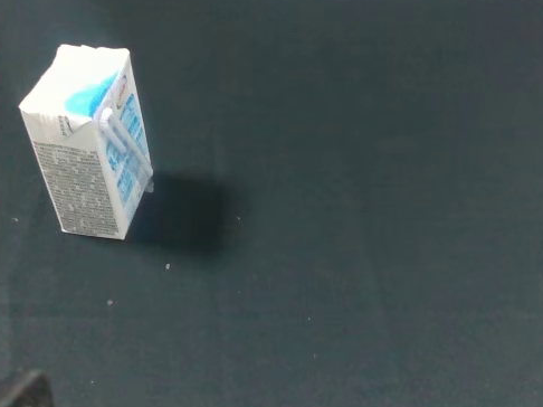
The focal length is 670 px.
Q1. What is the Euclidean distance between the point at (165, 0) and the upright carton at (86, 157) (cm)?
A1. 28.5

Q2. depth of the upright carton at (86, 157)
In cm, please.
A2. 38.7

Q3. how far is it the point at (41, 29) to the point at (215, 107)
In cm, please.
A3. 18.0

Q4. Which is the more faraway one, the point at (215, 107) or the point at (165, 0)?
A4. point at (165, 0)

Q5. hey which is further back, the point at (64, 335) or the point at (268, 190)
A5. point at (268, 190)

Q6. dist the point at (104, 166) to the point at (136, 24) (cm)?
A6. 24.7

Q7. Next, the distance between the point at (64, 335) and the point at (268, 190). In cm, please.
A7. 16.6

Q8. distance camera the point at (104, 166)
In cm, please.
A8. 39.3

